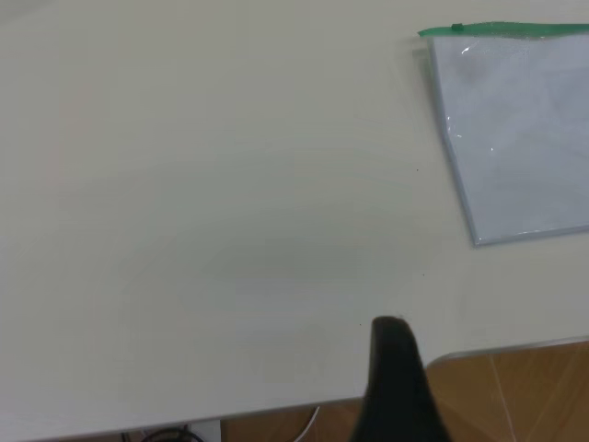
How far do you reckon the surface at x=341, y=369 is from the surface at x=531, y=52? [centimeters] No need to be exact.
Measured point to point, the surface at x=341, y=369 and the surface at x=531, y=52 are 38 cm apart.
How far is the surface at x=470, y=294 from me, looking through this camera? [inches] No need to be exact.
The distance between the lens and the surface at x=470, y=294 is 19 in.
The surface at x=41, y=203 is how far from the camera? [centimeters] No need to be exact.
The surface at x=41, y=203 appears at a camera distance of 53 cm.
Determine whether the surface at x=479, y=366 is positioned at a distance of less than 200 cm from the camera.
Yep
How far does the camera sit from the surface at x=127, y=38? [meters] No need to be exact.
In this image, the depth of the surface at x=127, y=38 is roughly 0.61 m.
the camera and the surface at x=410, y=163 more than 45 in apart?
Nope
